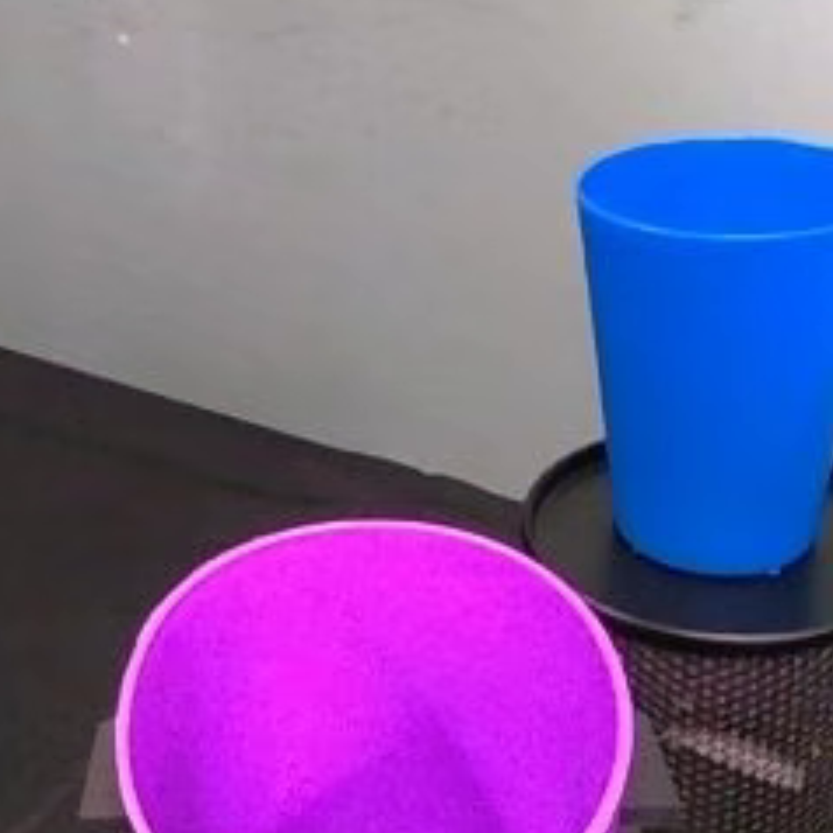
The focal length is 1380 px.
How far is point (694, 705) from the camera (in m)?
0.282
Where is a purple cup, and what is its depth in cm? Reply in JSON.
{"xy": [372, 740], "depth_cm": 17.0}
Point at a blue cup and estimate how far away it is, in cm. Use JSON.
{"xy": [733, 243], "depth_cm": 25.7}
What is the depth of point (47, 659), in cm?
43.8
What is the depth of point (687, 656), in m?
0.277
